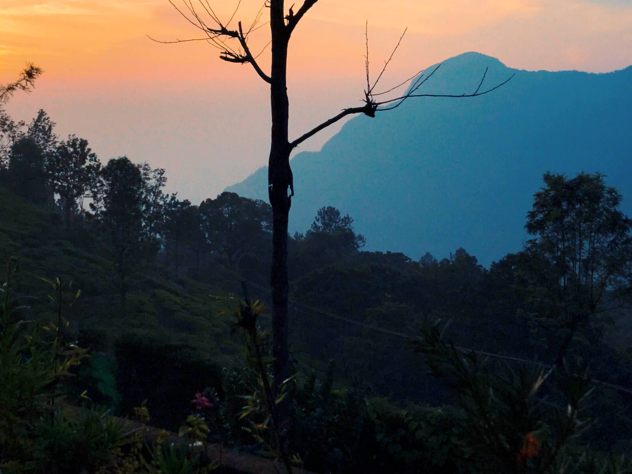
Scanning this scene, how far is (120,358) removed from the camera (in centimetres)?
828

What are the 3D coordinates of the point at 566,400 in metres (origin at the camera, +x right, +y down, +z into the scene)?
(0.58, 0.38, 1.55)

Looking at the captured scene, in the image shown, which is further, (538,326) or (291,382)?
(538,326)

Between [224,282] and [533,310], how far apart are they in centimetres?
2550

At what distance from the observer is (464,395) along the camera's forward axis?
4.97ft

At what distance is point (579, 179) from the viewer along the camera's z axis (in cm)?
2606

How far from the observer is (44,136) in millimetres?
50188

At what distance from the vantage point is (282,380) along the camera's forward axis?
472cm

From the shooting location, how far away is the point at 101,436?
3383mm

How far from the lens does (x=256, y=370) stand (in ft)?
8.41

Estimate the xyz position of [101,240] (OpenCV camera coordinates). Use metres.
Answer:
(-13.18, 0.18, 40.97)

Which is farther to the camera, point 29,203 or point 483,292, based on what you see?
point 29,203

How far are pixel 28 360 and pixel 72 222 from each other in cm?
4160

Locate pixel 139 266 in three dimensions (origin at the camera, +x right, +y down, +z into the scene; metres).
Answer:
(-9.56, 1.55, 36.18)

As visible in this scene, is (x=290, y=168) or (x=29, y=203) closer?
(x=290, y=168)

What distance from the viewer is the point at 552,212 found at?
87.0 feet

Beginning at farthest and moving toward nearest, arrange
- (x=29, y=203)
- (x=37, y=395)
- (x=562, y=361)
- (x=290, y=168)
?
1. (x=29, y=203)
2. (x=290, y=168)
3. (x=37, y=395)
4. (x=562, y=361)

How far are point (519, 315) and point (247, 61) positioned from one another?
95.9 feet

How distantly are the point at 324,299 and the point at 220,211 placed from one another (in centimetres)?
1789

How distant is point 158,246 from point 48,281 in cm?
3169

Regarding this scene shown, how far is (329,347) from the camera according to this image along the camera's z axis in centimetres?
3871

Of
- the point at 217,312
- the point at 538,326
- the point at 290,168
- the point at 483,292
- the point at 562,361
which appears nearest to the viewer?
the point at 562,361

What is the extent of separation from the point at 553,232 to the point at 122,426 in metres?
25.8
